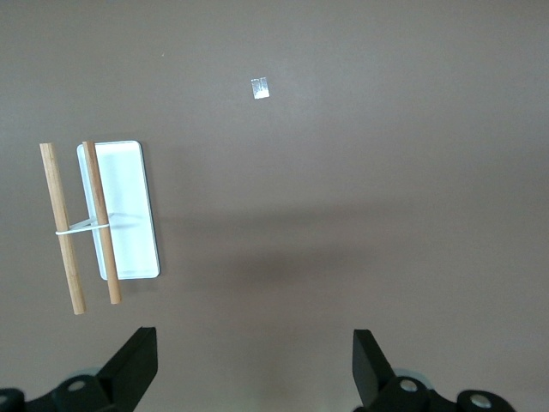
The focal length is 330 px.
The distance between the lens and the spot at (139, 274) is 59 centimetres.
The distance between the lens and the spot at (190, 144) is 55 centimetres.
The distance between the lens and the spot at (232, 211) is 57 centimetres.
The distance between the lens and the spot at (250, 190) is 56 centimetres.
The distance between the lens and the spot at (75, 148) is 55 centimetres.
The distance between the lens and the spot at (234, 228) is 58 centimetres.
